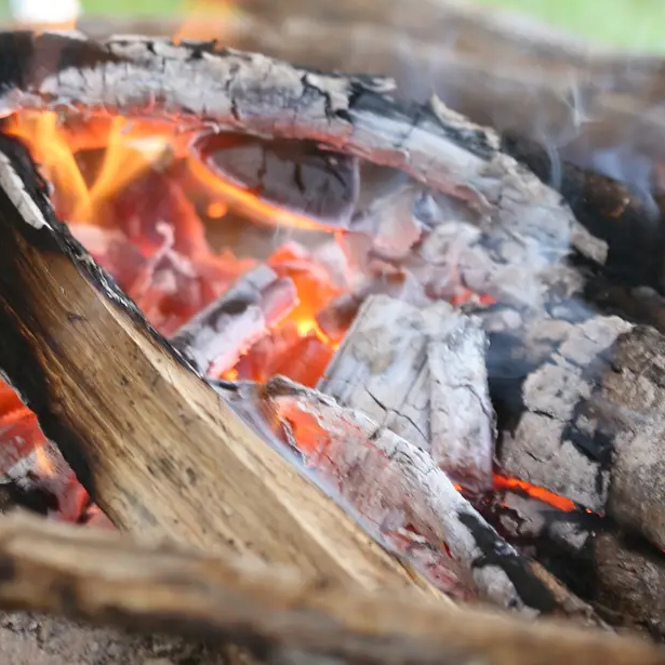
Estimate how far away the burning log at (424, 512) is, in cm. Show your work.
Endpoints: (216, 383), (588, 616)
Physical size ~ 12.4 cm
Size in the image = sqrt((588 - 216)**2 + (616 - 383)**2) = 439 px
Focal length ~ 3330 px
Distance from the camera = focal length * physical size / size in the image = 3330 * 12.4 / 439 = 94.1 cm
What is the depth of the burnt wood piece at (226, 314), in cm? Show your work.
Endpoints: (197, 368), (290, 278)
Physical size ~ 4.0 cm
Size in the image = sqrt((290 - 197)**2 + (368 - 278)**2) = 129 px
Distance from the camera = focal length * physical size / size in the image = 3330 * 4.0 / 129 = 103.3 cm
